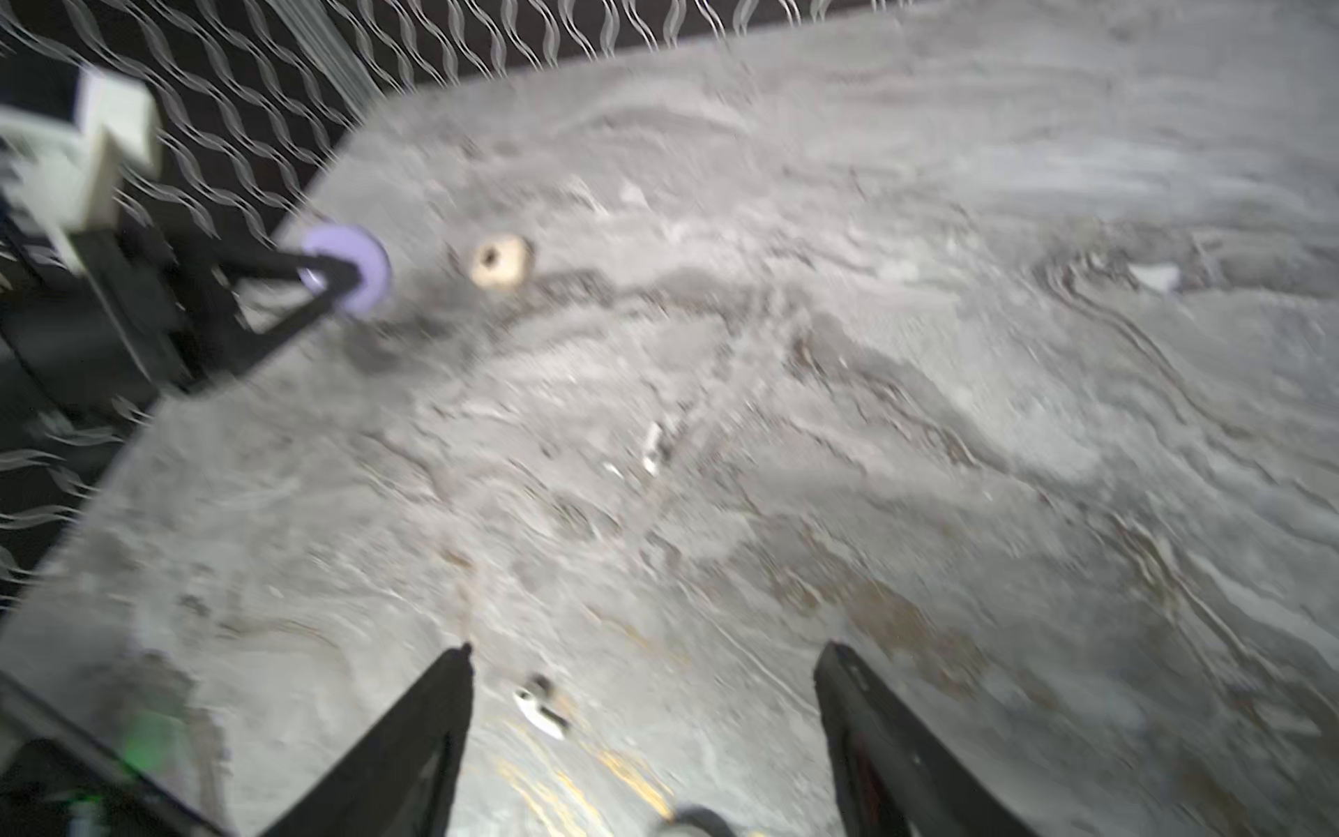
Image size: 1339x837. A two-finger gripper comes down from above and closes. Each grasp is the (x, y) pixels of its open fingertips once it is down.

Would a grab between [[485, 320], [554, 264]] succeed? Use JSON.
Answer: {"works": false, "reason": "misses"}

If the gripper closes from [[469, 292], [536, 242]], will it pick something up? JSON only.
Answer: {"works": true}

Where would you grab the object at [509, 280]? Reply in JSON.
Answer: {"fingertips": [[470, 296], [539, 244]]}

